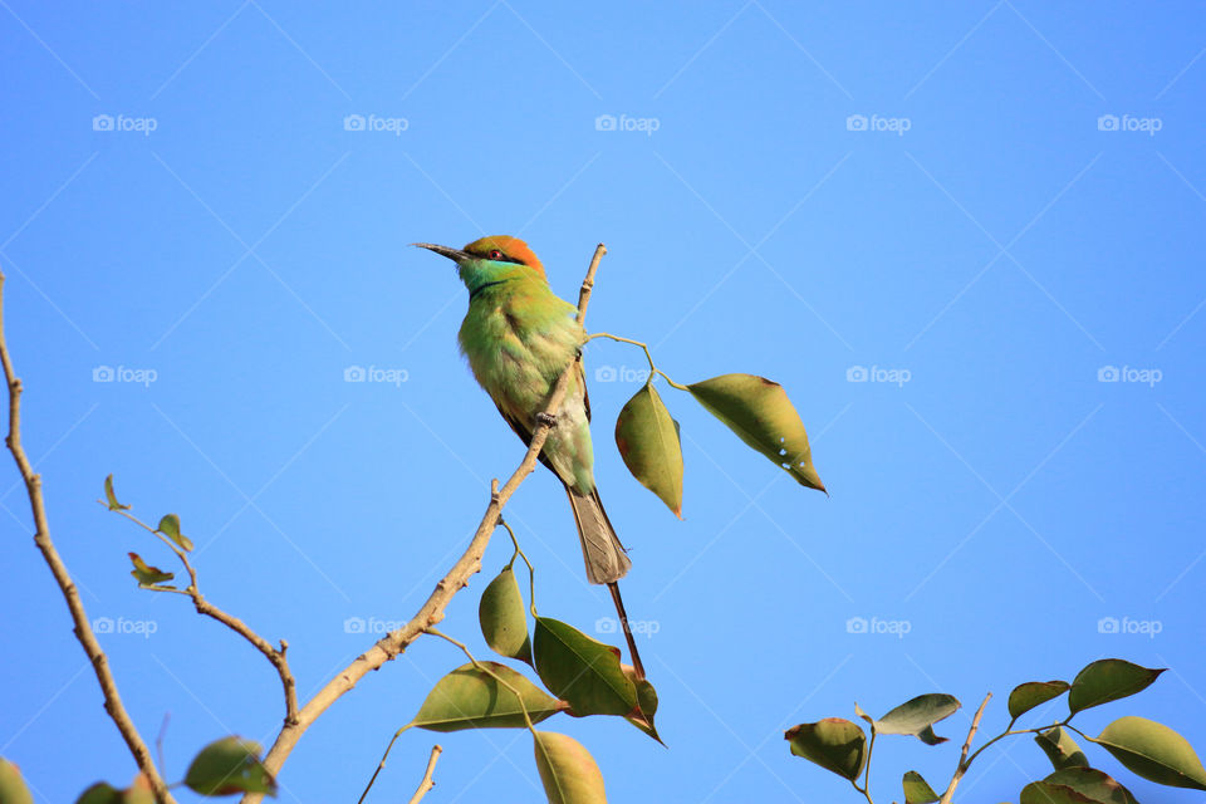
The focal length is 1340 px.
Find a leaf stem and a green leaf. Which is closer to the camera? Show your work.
Leaf stem: pixel (225, 618), depth ≈ 49.9 cm
Green leaf: pixel (483, 701), depth ≈ 57.8 cm
Comparison: 49.9 < 57.8
Answer: leaf stem
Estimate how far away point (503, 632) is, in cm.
62.9
